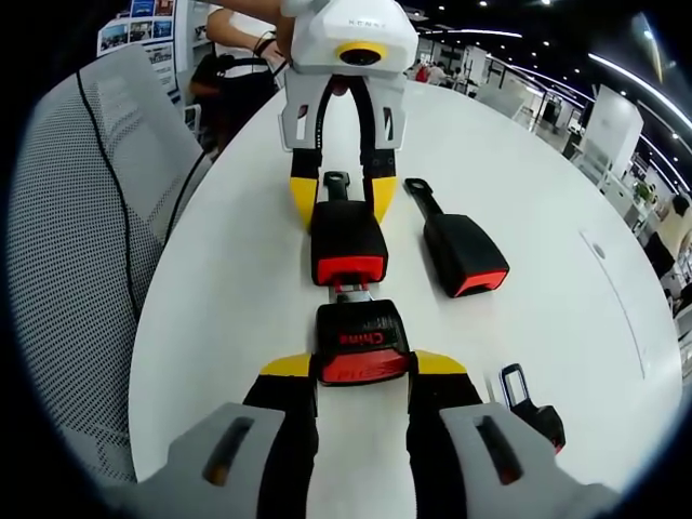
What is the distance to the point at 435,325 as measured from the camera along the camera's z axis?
149 millimetres

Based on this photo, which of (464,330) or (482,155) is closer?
(464,330)

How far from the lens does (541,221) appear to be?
26.3cm

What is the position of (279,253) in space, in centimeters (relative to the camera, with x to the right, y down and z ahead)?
(-6.1, -0.4, 17.9)

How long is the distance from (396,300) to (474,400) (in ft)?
0.334

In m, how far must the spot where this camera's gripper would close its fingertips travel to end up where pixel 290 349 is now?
0.045

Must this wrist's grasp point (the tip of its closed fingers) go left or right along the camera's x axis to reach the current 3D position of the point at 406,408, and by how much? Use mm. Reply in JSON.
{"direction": "right", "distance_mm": 26}

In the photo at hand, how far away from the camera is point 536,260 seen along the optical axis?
8.11 inches

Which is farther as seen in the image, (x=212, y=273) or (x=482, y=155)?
(x=482, y=155)

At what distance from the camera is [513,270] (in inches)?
7.52

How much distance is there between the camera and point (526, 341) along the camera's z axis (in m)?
0.142

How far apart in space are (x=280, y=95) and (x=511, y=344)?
954mm

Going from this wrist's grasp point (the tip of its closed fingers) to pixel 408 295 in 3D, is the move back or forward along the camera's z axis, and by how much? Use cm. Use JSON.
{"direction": "forward", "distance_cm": 3.9}

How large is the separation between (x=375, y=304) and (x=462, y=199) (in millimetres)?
205

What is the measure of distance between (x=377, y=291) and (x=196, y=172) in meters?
0.296

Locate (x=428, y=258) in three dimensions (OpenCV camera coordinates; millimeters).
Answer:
(63, 0, 190)

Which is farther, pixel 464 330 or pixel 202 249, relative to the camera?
pixel 202 249

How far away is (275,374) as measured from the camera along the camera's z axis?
82mm

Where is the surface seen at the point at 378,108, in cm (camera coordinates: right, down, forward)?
(1.8, -11.5, 14.8)

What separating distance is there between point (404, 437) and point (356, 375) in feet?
0.168

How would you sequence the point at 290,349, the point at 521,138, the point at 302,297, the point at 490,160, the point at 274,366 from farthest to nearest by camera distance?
the point at 521,138, the point at 490,160, the point at 302,297, the point at 290,349, the point at 274,366

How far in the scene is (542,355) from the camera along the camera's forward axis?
0.132 m

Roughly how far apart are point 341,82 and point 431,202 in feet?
0.495

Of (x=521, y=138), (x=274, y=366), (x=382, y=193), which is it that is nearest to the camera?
(x=274, y=366)

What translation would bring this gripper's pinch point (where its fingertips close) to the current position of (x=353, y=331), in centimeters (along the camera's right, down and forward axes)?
(-0.5, -2.4, -0.9)

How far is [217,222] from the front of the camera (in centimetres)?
19.8

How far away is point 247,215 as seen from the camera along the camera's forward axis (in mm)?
207
